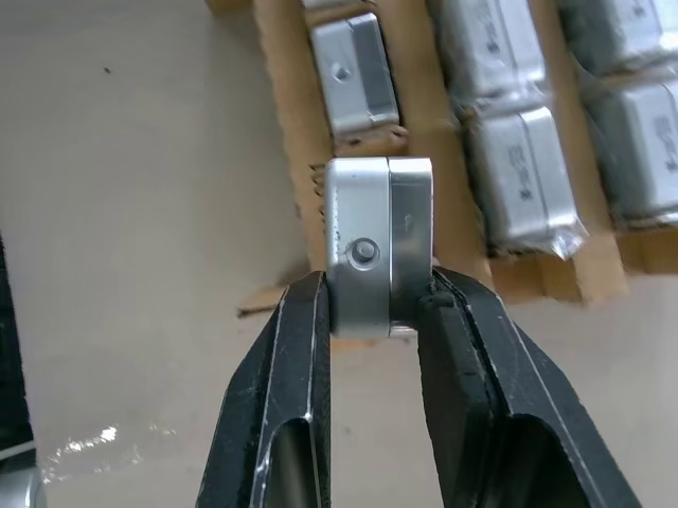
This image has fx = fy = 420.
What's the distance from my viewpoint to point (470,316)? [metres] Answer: 0.072 m
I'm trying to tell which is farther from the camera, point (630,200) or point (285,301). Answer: Point (630,200)
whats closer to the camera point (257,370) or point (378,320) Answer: Point (257,370)
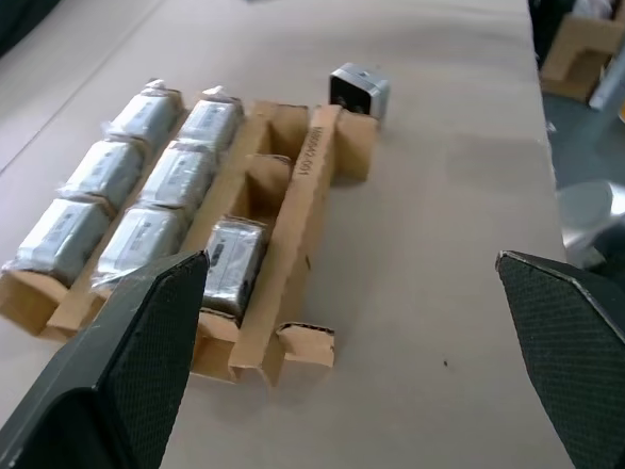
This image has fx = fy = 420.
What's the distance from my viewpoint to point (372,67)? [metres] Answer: 0.361 m
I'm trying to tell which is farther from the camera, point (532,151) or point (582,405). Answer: Point (532,151)
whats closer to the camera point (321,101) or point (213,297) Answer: Point (213,297)
